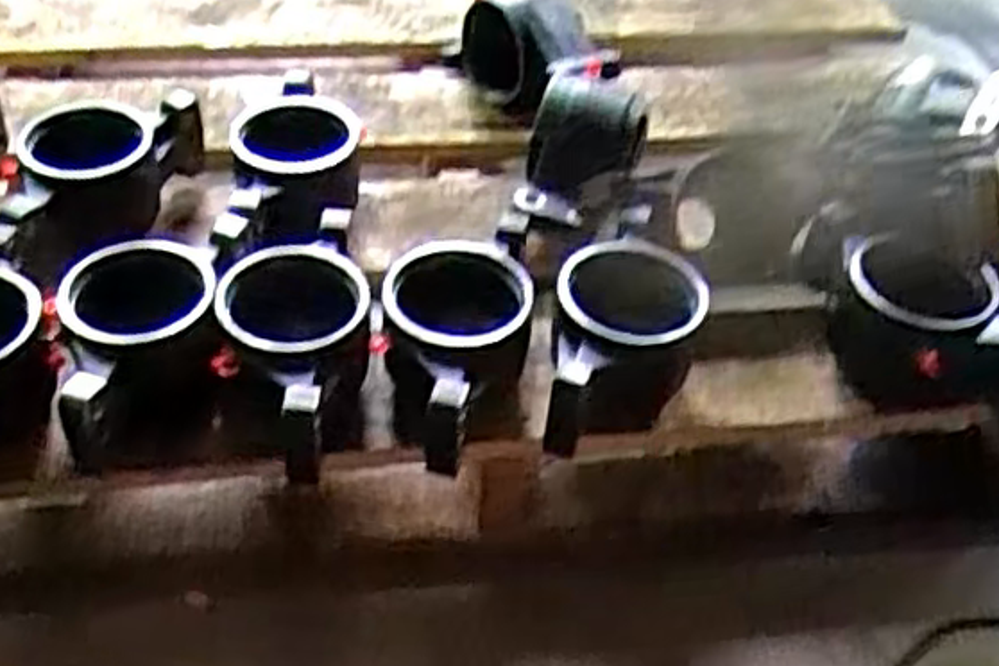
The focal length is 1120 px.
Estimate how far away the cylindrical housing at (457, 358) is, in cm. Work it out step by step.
Opposite edges: (454, 239), (454, 476)
Physical size ≈ 18.9 cm
Apparent size = 476 - 239 = 237 px
Distance = focal length * physical size / apparent size = 1120 * 18.9 / 237 = 89.3 cm
